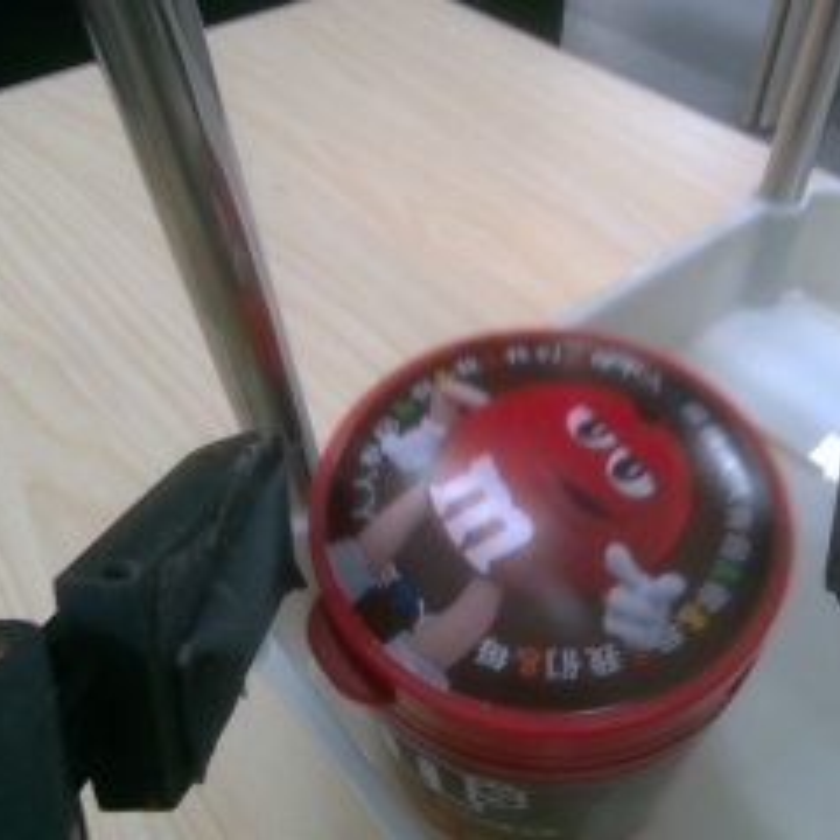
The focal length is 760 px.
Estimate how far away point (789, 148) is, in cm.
20.5
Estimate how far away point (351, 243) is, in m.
0.327
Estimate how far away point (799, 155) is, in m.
0.205
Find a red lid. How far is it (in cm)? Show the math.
Location: (551, 530)
Opposite edges: (313, 551), (789, 551)
Size in the image = 789 - 313 = 476 px
Real size ≈ 6.0 cm
Distance from the camera = focal length · real size / size in the image = 760 · 6.0 / 476 = 9.6 cm
